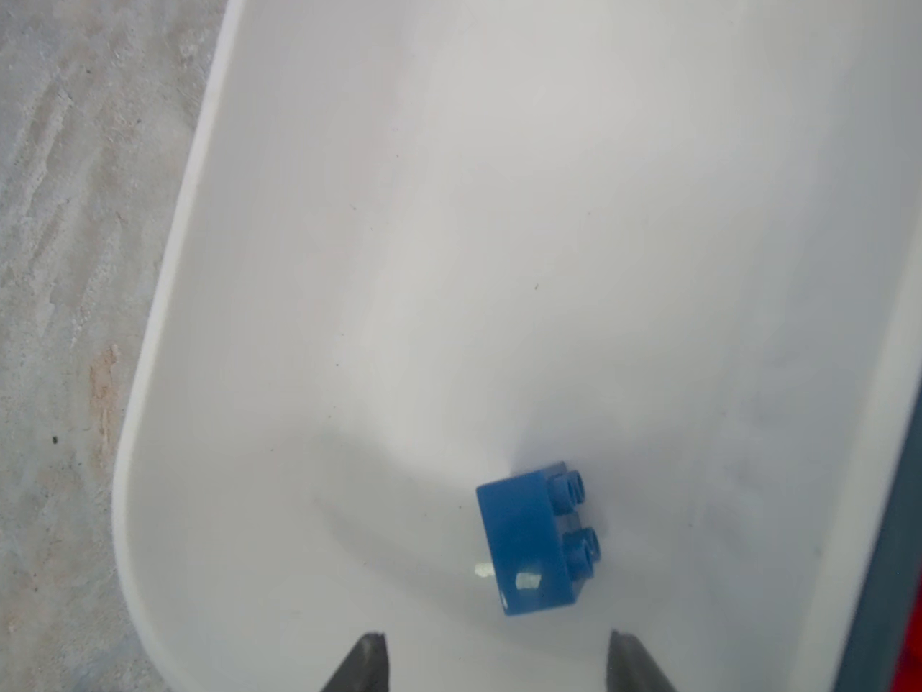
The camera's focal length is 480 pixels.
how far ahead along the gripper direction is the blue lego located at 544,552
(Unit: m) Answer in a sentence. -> Measured along the approach axis, the fingertips are short of the blue lego located at 544,552 by 0.030 m.
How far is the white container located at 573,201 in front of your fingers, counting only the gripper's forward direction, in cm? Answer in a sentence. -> The axial distance from the jaws to the white container located at 573,201 is 10.4 cm.
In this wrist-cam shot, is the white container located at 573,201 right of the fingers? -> Yes.
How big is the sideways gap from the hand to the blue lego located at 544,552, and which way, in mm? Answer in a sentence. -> For the fingers to line up with the blue lego located at 544,552, the hand should shift 13 mm right.
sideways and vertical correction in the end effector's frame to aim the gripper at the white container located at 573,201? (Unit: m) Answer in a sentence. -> To line the gripper up with the white container located at 573,201 in its own frame, it should move 0.026 m right and 0.067 m up.
